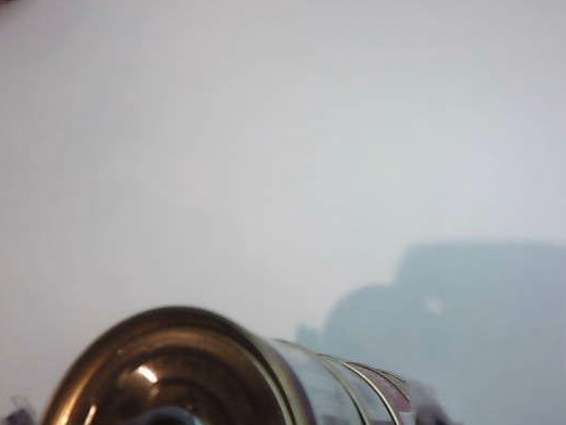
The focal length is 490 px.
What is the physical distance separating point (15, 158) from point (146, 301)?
0.19 m

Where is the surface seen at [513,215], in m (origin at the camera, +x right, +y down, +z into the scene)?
(0.110, 0.001, 0.239)

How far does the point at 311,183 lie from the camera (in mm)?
285

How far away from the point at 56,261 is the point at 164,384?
0.30m

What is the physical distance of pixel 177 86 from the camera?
353 millimetres

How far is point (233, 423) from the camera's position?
2.83 inches

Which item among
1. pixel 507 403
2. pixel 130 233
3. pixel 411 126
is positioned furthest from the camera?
pixel 130 233

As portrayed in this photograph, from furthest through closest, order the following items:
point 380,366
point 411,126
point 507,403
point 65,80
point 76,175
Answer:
point 65,80 → point 76,175 → point 411,126 → point 380,366 → point 507,403

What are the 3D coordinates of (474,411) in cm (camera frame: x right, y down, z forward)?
(8.4, 8.7, 21.8)

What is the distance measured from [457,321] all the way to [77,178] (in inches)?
10.86

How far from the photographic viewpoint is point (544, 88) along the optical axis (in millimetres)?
254

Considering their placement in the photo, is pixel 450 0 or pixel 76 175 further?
pixel 76 175

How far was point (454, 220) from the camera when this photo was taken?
248 mm

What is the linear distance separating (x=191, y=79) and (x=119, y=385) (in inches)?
11.69

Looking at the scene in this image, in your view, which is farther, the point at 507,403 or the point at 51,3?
the point at 51,3

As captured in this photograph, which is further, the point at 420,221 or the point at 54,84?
the point at 54,84

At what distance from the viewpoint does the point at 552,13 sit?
0.27 meters

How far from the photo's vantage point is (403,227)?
25.7 cm

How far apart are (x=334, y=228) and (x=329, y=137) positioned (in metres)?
0.06

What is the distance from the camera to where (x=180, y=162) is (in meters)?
0.33

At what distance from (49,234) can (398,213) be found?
24.7 centimetres

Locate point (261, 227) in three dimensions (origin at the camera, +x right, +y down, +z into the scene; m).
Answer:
(-0.012, 0.009, 0.288)

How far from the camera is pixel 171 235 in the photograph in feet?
1.02
